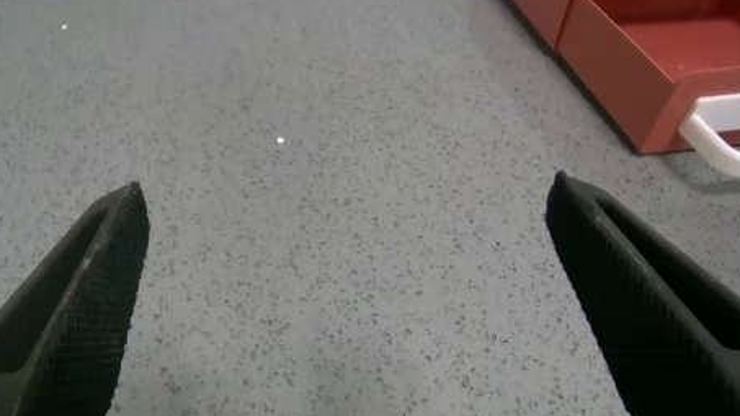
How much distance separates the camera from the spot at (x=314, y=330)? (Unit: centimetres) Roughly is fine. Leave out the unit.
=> 29
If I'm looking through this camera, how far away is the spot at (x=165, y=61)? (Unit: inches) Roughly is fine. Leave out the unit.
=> 19
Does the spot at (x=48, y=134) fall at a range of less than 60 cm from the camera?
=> Yes
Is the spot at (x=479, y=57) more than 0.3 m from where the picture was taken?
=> Yes
